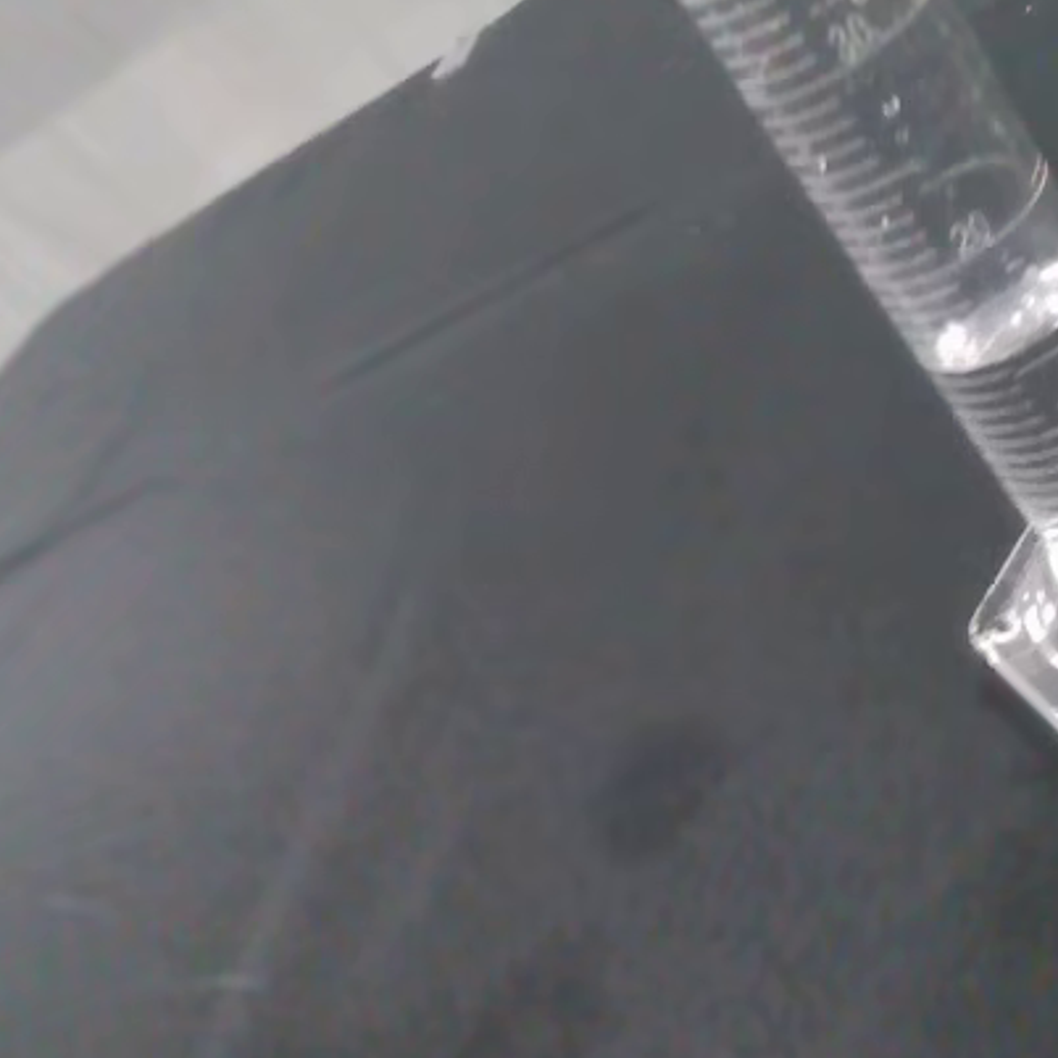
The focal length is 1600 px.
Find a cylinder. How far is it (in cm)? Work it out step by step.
Pixel: (843, 40)
Edges: (863, 278), (1044, 160)
Size in the image = sqrt((1044 - 863)^2 + (278 - 160)^2) = 216 px
Actual size ≈ 2.6 cm
Distance from the camera = focal length * actual size / size in the image = 1600 * 2.6 / 216 = 19.3 cm
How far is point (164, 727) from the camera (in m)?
0.421
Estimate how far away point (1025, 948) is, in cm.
20.8
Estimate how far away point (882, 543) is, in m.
0.290
